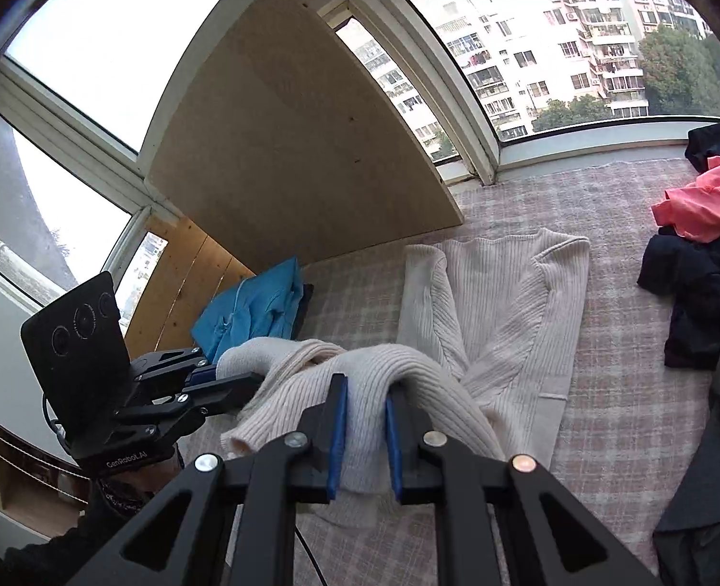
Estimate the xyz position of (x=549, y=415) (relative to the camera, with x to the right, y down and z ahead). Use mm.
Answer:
(171, 108, 209)

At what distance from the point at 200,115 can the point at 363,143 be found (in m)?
0.232

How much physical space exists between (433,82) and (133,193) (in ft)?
2.296

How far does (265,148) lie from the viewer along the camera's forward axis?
0.347 m

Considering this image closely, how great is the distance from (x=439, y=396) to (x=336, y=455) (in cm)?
5.5

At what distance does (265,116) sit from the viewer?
0.998 feet

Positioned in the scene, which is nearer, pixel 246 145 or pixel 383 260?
pixel 246 145

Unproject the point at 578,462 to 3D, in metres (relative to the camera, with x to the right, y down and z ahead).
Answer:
(0.190, 0.144, 0.171)

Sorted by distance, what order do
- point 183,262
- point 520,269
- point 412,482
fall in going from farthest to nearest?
point 183,262
point 520,269
point 412,482

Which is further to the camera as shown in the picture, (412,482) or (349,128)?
(349,128)

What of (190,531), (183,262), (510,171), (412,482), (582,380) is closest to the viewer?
(190,531)

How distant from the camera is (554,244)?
289mm

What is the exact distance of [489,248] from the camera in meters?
0.347

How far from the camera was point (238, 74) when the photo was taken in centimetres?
25.2

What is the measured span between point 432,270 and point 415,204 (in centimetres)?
10.0

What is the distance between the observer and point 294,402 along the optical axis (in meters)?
0.115

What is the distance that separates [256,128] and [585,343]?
1.459 ft

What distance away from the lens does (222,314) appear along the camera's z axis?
1.833ft

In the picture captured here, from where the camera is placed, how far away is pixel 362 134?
31.7 cm

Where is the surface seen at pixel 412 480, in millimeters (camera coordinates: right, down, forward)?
(13, 47, 62)

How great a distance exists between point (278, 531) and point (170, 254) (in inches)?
29.56

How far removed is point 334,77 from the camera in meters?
0.253

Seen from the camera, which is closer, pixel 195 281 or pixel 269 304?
pixel 269 304
